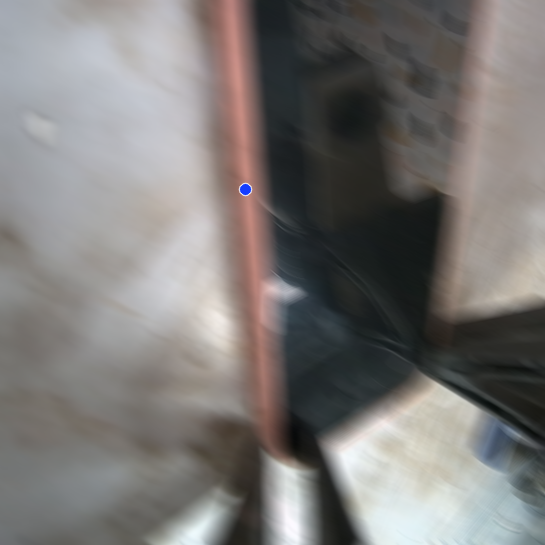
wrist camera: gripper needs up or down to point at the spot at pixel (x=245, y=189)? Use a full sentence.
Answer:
For the jaws to point directly at the spot at pixel (x=245, y=189), the camera frame direction is up.
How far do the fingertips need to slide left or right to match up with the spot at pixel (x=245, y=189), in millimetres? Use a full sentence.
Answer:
The left/right displacement of the spot at pixel (x=245, y=189) relative to the tool tip is 9 millimeters left.
